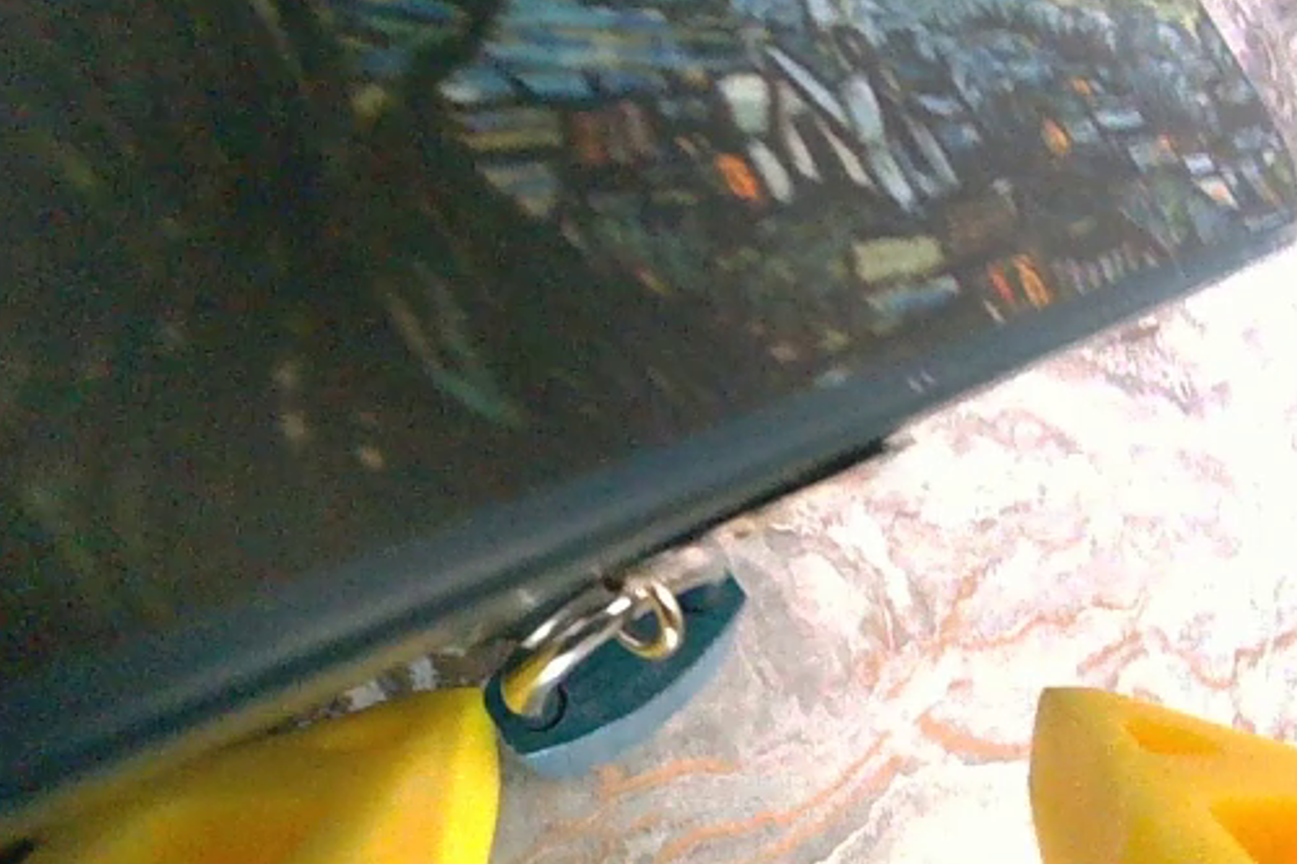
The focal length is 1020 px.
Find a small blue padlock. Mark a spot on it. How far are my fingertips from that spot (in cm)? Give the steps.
Where the fingertips would meet: at (761, 745), depth ~ 9.3 cm
Small blue padlock: at (592, 683), depth ~ 10.5 cm
Forward = object depth - fingertip depth = 10.5 - 9.3 = 1.2 cm
Right of the fingertips ~ -1.7 cm
Down from the fingertips ~ -0.2 cm
Distance = sqrt(forward**2 + right**2 + down**2) = sqrt(1.2**2 + (-1.7)**2 + (-0.2)**2) = 2.1 cm
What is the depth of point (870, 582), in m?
0.151
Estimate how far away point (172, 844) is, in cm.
6.8
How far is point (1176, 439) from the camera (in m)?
0.223
